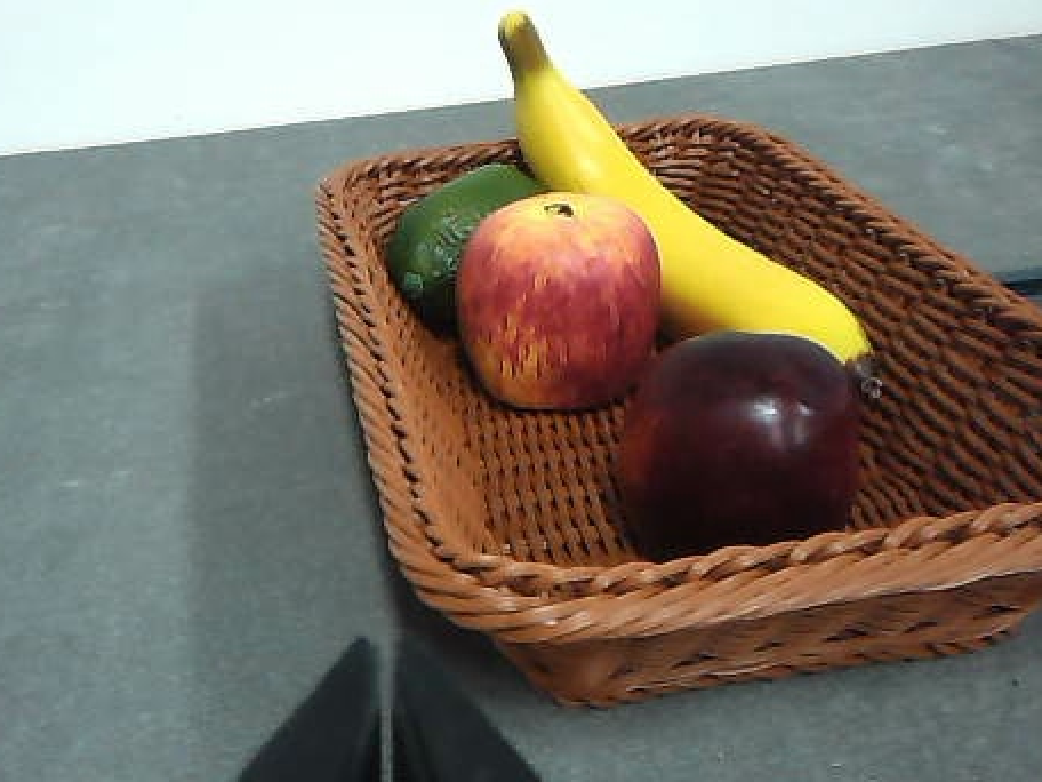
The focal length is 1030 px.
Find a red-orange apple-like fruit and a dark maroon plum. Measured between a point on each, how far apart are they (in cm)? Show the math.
Red-orange apple-like fruit: at (560, 266), depth ≈ 32.6 cm
Dark maroon plum: at (739, 449), depth ≈ 26.1 cm
Offset in the image plane ≈ 6.5 cm
Depth offset = 32.6 − 26.1 = 6.5 cm
Distance = √(offset in the image plane² + depth offset²) = √(6.5² + 6.5²) = 9.2 cm
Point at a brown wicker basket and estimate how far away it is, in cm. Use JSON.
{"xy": [976, 517], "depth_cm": 22.1}
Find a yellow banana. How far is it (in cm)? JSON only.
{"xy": [718, 284], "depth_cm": 35.4}
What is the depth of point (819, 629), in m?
0.244
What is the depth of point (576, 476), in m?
0.332
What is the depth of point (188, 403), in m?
0.406
